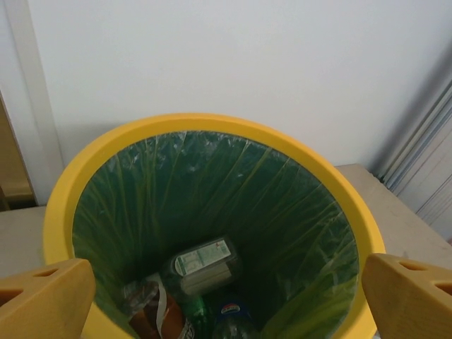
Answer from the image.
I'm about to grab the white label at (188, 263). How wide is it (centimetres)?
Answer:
2.6
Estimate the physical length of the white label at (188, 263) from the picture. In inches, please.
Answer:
3.1
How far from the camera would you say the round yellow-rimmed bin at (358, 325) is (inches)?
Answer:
6.9
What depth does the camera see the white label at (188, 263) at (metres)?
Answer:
0.380
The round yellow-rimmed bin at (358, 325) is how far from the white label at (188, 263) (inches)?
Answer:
9.7
